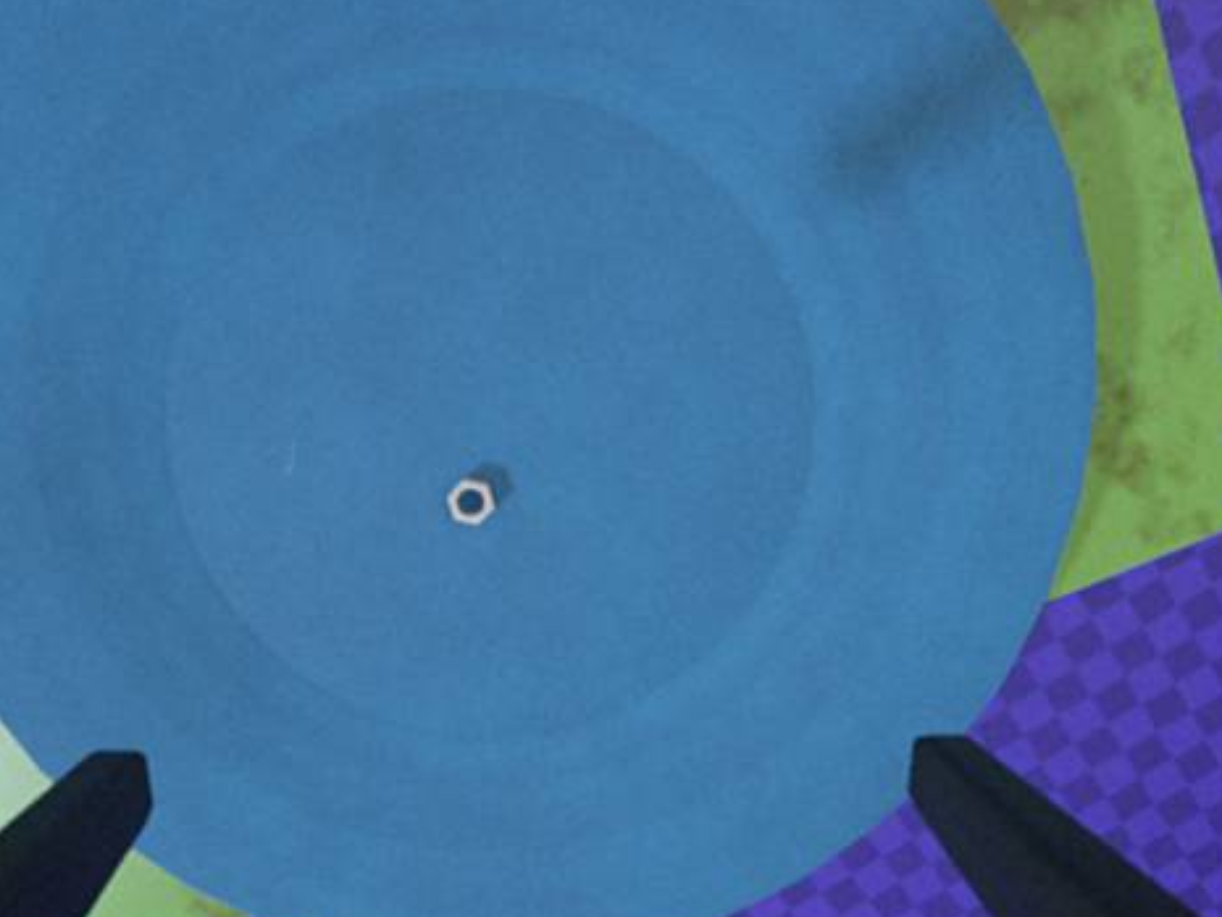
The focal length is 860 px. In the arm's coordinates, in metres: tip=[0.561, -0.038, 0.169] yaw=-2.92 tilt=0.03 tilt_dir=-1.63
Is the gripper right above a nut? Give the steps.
Nut: at (463, 513)
Spot straight below the gripper: (520, 529)
Gap right in the picture ~ -0.013 m
Gap up in the picture ~ 0.005 m
Picture right, in the arm's axes = (cos(yaw), sin(yaw)) = (cos(-2.92), sin(-2.92)) = (-0.976, -0.220)
Picture up, in the arm's axes = (-sin(yaw), cos(yaw)) = (0.220, -0.976)
Move = gap right * picture right + gap up * picture up = -0.013 * (-0.976, -0.220) + 0.005 * (0.220, -0.976) = (0.014, -0.002) m
Target = tip + move = (0.561, -0.038) + (0.014, -0.002) = (0.575, -0.040) m
Length of the move = sqrt(0.014**2 + (-0.002)**2) = 0.014 m
Lined up (within 0.02 m)? 0.014 < 0.02, so yes
